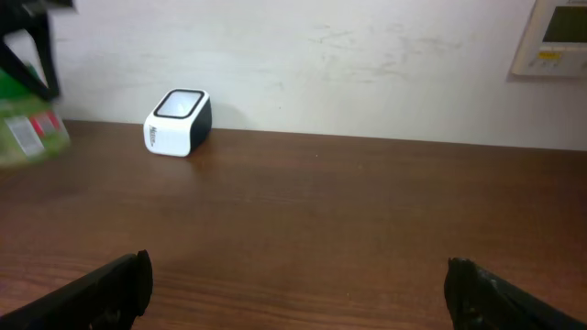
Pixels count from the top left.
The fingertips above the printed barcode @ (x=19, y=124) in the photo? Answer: no
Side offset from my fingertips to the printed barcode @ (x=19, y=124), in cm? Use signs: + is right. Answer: -23.4
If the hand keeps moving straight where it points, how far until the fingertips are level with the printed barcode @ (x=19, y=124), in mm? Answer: 171
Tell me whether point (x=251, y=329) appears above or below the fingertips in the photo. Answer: below
